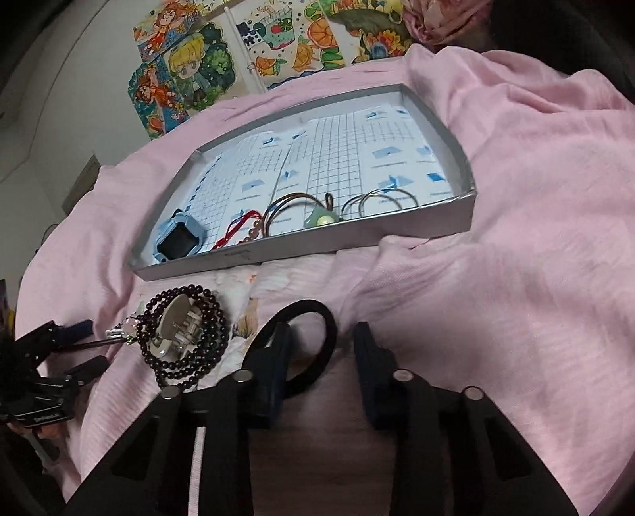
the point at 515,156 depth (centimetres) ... 12
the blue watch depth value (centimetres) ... 21
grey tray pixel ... 464,216
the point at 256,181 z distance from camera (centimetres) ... 26
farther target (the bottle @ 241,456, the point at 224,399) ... no bottle visible
